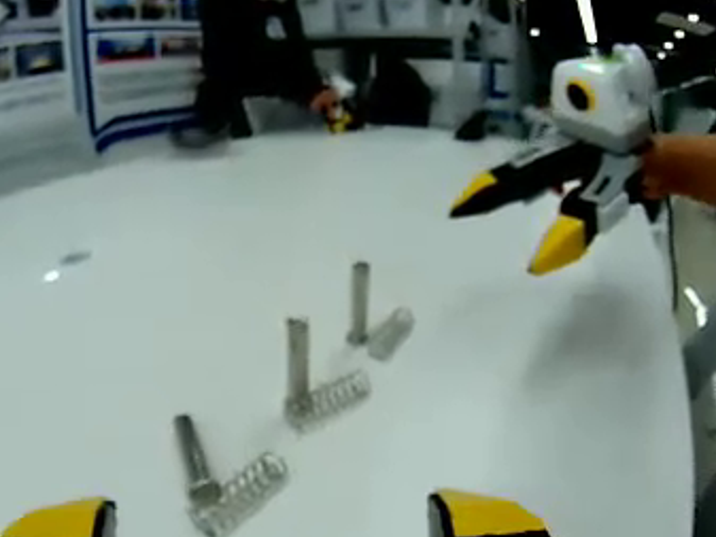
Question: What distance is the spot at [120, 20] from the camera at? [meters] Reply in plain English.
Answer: Seen from the camera, the spot at [120, 20] lies at a depth of 1.874 m.

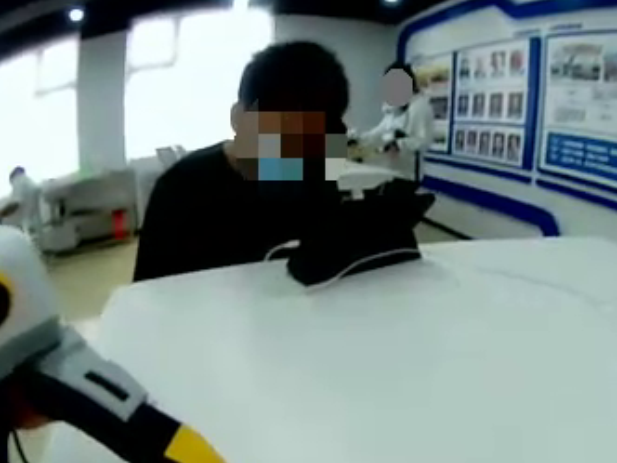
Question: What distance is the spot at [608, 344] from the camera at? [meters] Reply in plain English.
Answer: Seen from the camera, the spot at [608, 344] lies at a depth of 0.345 m.

